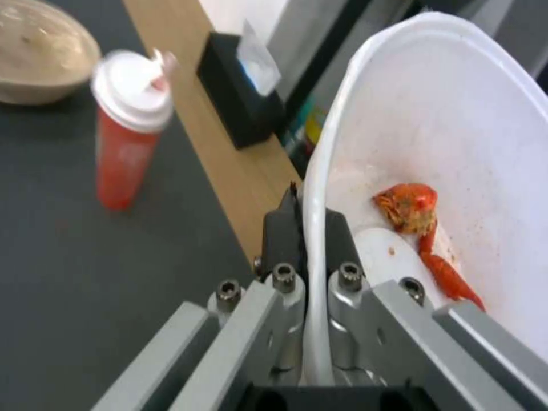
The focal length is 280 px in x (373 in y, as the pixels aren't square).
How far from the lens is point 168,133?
0.576 meters

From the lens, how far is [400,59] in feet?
0.557

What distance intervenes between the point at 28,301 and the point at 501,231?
504 mm

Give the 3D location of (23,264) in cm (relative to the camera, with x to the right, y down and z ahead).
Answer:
(-32.4, 5.6, 35.9)

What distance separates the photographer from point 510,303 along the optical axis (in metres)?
0.203

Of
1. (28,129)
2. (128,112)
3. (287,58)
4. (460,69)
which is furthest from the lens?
(287,58)

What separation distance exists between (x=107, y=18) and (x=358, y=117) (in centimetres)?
65.7

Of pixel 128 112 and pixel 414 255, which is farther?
pixel 128 112

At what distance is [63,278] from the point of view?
37.7 centimetres

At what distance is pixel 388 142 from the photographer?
21.0cm

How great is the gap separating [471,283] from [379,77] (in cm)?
14.8

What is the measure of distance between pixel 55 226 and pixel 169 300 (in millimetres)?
178

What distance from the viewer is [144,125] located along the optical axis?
33.4 cm

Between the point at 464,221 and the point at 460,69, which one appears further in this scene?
the point at 464,221

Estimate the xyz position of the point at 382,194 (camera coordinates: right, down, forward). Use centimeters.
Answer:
(8.5, -0.7, 22.0)

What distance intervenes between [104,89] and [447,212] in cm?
36.2

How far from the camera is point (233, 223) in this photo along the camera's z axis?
57.6 cm

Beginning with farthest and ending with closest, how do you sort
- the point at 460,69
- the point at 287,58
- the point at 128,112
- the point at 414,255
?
the point at 287,58, the point at 128,112, the point at 414,255, the point at 460,69

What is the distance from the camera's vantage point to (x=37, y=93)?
410 mm

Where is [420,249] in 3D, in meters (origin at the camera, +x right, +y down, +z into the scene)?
(0.116, 0.025, 0.220)

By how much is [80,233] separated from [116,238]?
4.7 cm

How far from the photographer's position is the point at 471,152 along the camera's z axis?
204mm

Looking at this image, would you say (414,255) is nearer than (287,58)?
Yes
